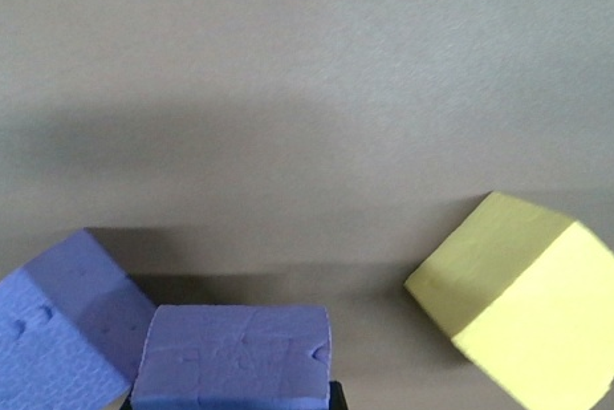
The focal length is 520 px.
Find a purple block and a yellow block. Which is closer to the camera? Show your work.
Purple block: at (231, 394), depth ≈ 13.4 cm
Yellow block: at (531, 296), depth ≈ 17.3 cm
Compare the depths: 13.4 < 17.3
Closer: purple block
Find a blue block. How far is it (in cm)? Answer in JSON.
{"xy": [45, 349], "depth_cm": 18.4}
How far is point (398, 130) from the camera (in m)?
0.226
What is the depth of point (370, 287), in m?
0.241
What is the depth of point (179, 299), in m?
0.244
